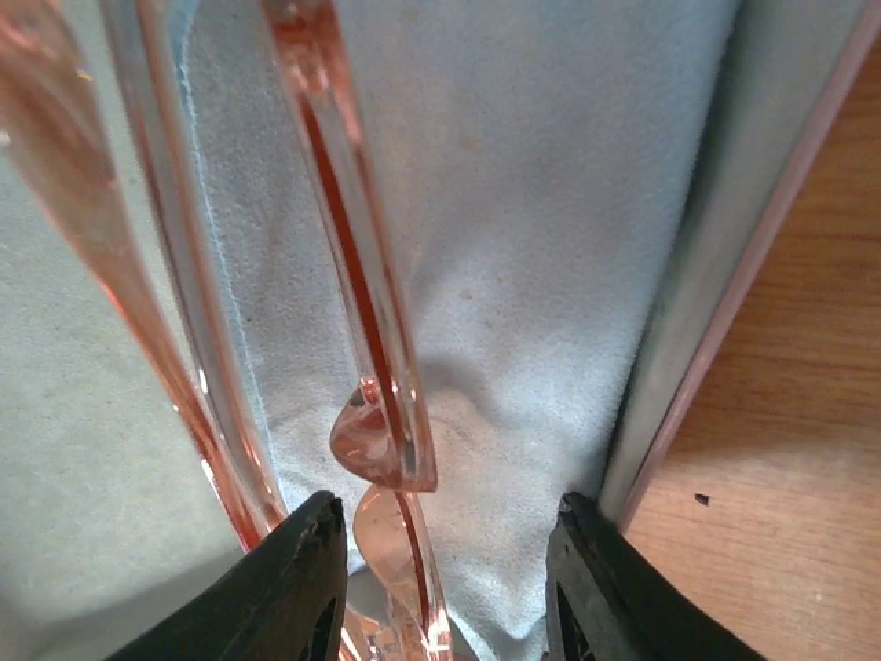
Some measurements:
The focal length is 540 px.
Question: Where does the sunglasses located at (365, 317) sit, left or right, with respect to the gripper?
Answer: left

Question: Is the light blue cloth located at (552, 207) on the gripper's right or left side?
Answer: right

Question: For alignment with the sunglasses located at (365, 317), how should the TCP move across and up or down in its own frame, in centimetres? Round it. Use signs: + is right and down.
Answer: -1, -3

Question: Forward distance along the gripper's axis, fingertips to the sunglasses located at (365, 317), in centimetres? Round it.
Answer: 1

